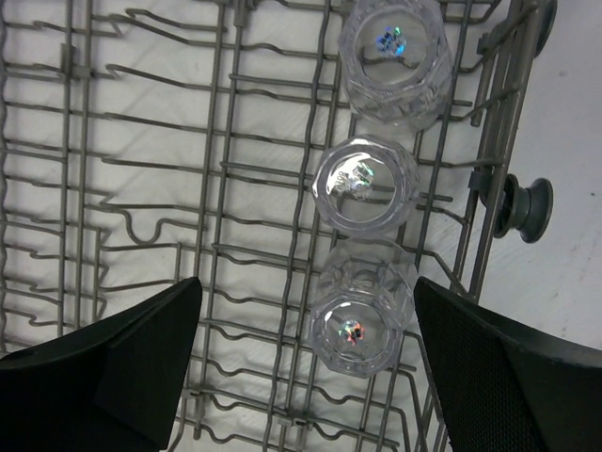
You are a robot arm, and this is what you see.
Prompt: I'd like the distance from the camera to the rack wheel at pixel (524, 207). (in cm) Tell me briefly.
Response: 15.5 centimeters, roughly.

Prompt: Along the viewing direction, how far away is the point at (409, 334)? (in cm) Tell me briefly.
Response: Approximately 25.4 centimeters.

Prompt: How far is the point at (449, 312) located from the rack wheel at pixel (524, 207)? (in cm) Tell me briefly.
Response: They're about 7.6 centimeters apart.

